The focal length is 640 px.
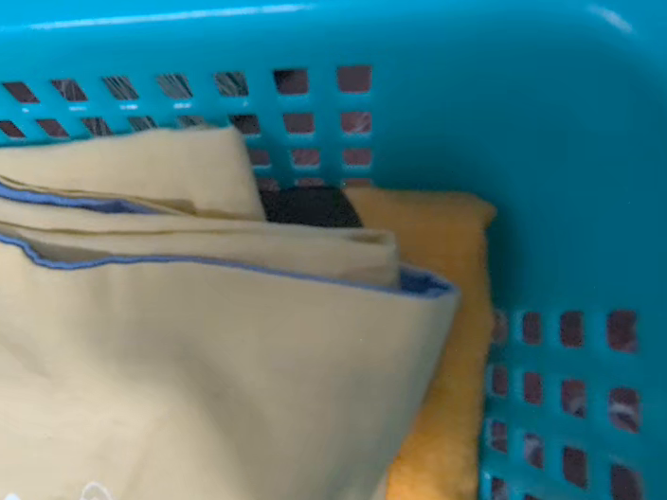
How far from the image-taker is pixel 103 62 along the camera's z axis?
10.8cm

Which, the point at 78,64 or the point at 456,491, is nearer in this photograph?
the point at 78,64

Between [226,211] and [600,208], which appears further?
[226,211]

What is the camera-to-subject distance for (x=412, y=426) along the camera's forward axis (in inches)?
5.44

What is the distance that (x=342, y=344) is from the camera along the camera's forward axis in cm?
12.6

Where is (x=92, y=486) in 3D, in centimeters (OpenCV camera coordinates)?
(-5.5, 5.0, 13.7)

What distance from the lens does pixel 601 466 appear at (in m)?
0.113

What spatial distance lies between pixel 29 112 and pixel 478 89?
87 mm

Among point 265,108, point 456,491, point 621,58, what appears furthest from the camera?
point 456,491

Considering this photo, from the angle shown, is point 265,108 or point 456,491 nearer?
point 265,108

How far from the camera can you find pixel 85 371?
132 mm

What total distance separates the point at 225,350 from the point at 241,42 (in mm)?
56

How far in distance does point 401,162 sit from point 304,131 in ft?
0.069

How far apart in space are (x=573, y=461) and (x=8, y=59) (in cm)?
12.4

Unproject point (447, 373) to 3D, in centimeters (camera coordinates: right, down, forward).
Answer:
(2.1, 2.4, 14.2)

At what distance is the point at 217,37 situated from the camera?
0.103 metres

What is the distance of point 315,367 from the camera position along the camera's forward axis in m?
0.127

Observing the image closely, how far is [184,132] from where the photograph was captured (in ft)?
0.427

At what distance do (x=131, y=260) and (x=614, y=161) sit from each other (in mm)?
85

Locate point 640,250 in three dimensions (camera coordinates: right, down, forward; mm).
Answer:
(42, 0, 104)

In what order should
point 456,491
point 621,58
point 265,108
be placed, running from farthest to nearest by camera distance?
point 456,491
point 265,108
point 621,58

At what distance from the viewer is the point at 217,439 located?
12.9 centimetres

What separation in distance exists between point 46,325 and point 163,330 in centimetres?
2.8
